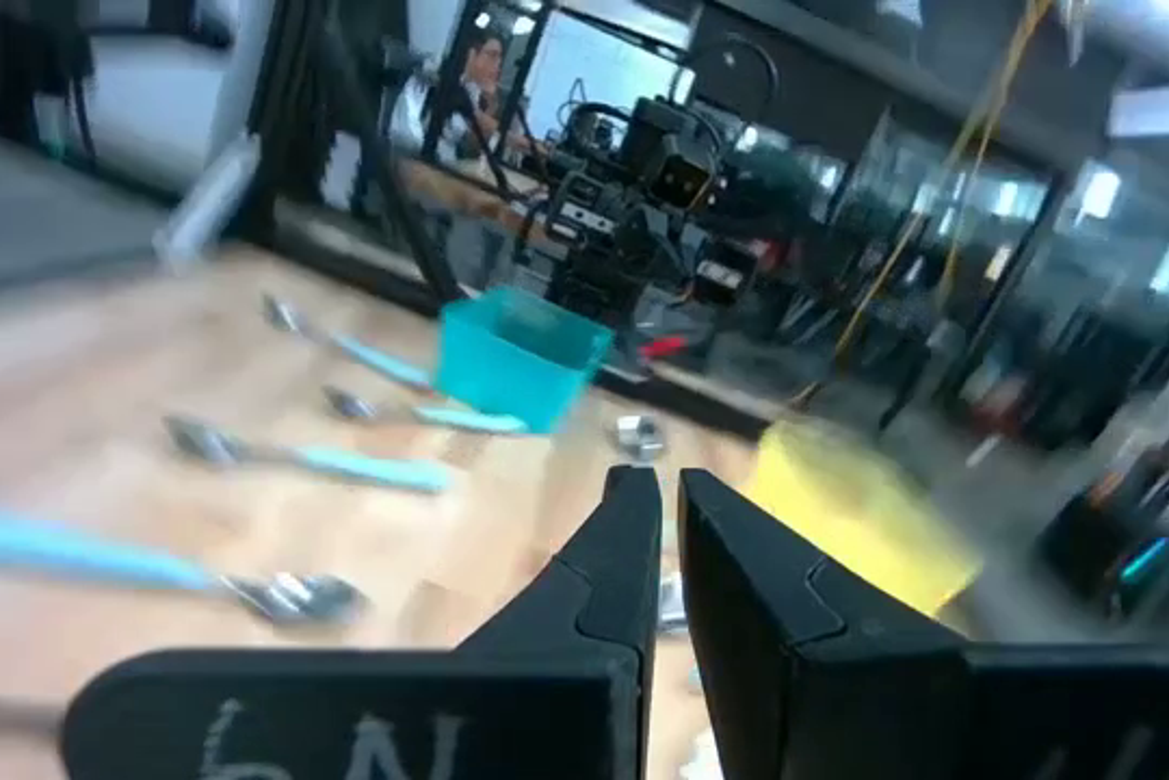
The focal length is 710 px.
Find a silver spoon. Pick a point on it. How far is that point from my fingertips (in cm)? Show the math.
Where the fingertips would meet: pixel (683, 506), depth ≈ 10.9 cm
Silver spoon: pixel (414, 475), depth ≈ 44.2 cm
Forward = object depth - fingertip depth = 44.2 - 10.9 = 33.3 cm
Right of the fingertips ≈ -13.6 cm
Down from the fingertips ≈ 3.7 cm
Straight-line distance = √(forward² + right² + down²) = √(33.3² + (-13.6)² + 3.7²) = 36.2 cm
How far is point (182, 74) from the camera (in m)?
0.79
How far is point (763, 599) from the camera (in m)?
0.07
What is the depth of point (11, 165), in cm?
67.3
